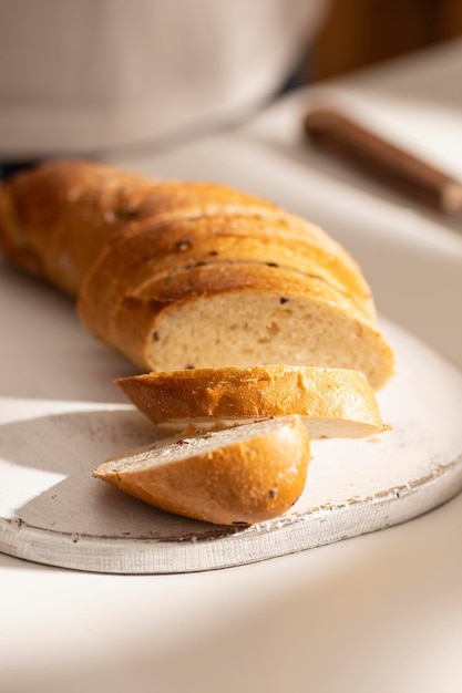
From the camera, how far is the sliced bread loaf?
Looking through the camera, the sliced bread loaf is about 52.0 centimetres away.

